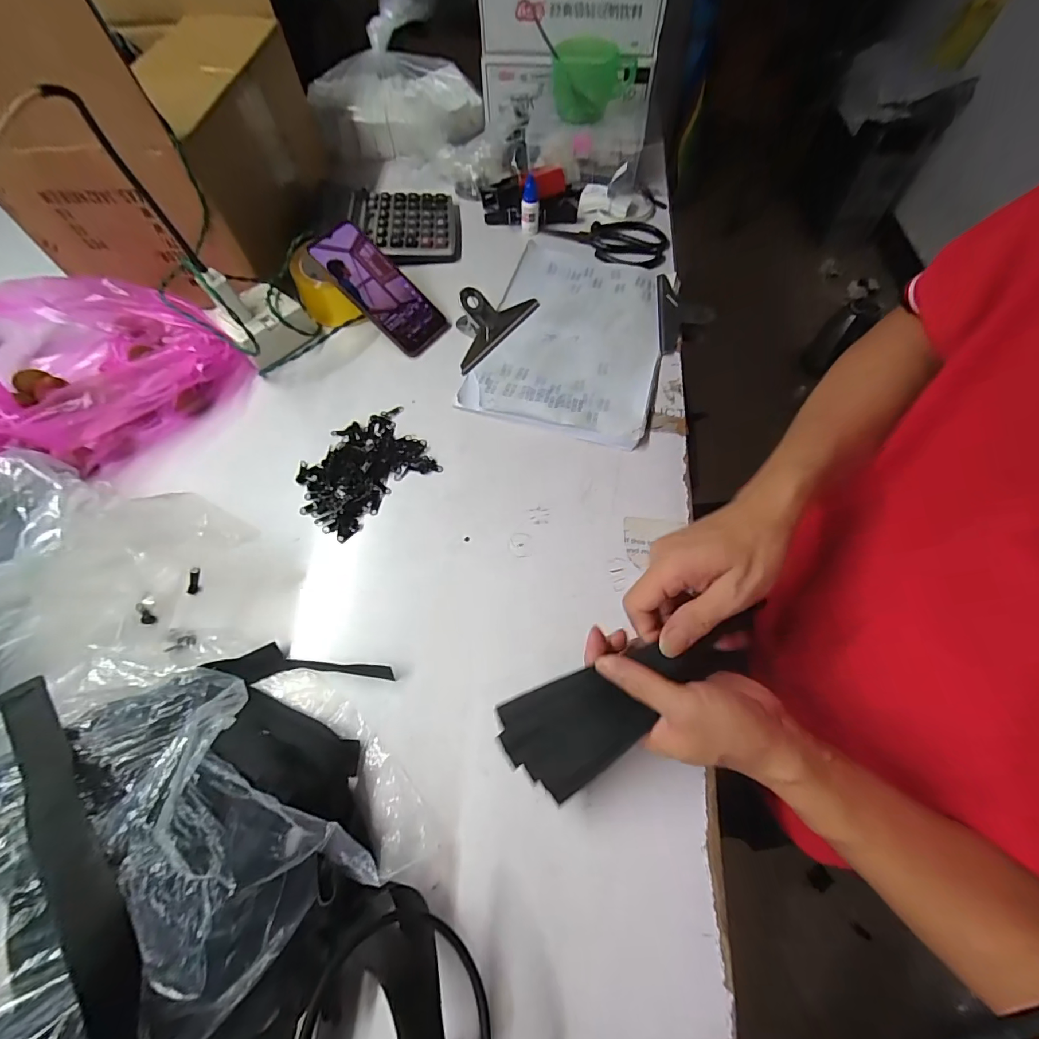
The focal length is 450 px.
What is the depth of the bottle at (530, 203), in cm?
64.1
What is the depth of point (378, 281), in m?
0.540
